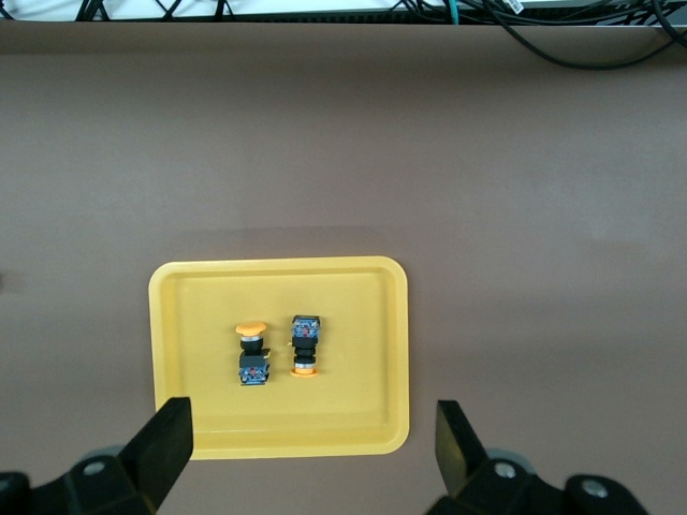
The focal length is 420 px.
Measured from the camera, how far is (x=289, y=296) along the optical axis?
1.852 feet

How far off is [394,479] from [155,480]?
53.6 centimetres

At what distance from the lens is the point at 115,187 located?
55.5 cm

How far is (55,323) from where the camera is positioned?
0.56 metres

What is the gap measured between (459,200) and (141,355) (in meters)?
0.48

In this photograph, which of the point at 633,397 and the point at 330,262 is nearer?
the point at 330,262

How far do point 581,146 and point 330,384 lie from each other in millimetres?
472

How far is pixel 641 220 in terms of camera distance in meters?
0.56

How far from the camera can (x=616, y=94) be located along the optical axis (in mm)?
555

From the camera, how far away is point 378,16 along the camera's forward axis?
0.56 metres

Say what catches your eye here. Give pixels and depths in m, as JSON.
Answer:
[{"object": "tray", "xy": [162, 365], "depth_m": 0.541}]

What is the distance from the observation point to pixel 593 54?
55.3 cm

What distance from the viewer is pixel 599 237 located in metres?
0.56

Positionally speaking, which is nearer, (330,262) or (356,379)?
(330,262)

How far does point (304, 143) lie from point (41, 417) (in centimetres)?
52.4

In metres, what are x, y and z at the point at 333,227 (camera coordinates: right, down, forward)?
(-0.017, -0.042, 0.561)

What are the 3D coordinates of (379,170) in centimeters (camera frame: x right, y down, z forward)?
(4.4, -11.9, 55.7)

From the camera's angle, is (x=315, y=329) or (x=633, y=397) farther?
(x=633, y=397)
